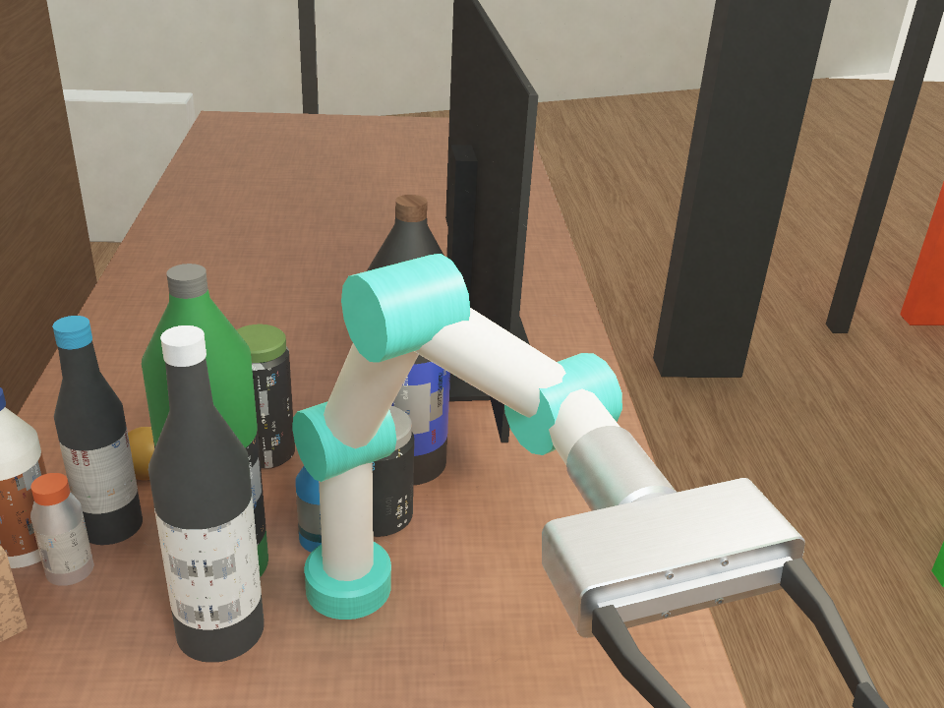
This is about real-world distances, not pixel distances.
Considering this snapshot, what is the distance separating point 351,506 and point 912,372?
217.2cm

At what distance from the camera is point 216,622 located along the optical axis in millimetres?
774

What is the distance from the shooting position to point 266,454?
1.006 meters

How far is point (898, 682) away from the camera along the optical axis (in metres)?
1.630

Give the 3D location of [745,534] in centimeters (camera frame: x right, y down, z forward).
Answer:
(15.7, 10.4, 53.7)

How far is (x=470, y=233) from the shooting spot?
3.691ft

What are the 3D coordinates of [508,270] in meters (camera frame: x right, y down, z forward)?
(0.035, -0.079, 0.893)

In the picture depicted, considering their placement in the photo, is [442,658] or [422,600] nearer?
[442,658]

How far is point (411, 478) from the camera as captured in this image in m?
0.925

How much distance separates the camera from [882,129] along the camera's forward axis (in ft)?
7.949

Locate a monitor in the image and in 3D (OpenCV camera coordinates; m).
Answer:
[488,178], at (0.018, -0.190, 1.010)

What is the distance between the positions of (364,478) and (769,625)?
1206mm

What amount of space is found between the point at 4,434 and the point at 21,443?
0.056 ft

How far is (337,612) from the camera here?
836mm

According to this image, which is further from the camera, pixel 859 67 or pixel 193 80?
pixel 859 67

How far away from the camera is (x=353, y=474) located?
0.778 metres

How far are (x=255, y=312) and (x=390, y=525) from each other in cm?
50.6
